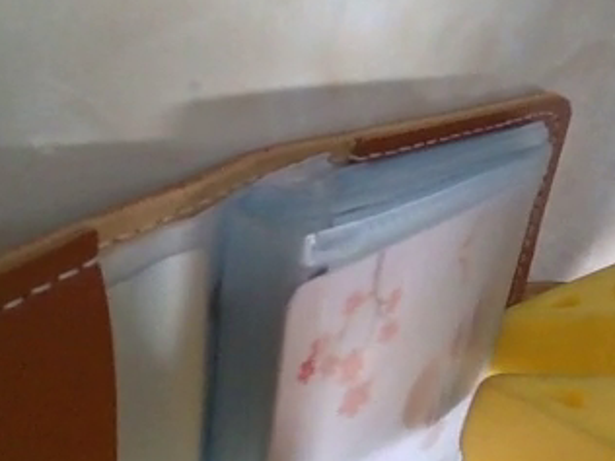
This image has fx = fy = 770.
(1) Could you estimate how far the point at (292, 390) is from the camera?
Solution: 87 millimetres
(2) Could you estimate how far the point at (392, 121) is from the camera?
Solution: 108 millimetres
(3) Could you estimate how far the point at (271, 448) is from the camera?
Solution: 89 millimetres
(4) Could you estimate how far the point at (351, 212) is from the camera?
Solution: 87 millimetres
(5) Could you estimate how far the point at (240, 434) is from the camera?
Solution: 91 millimetres
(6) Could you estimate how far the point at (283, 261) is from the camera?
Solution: 81 millimetres
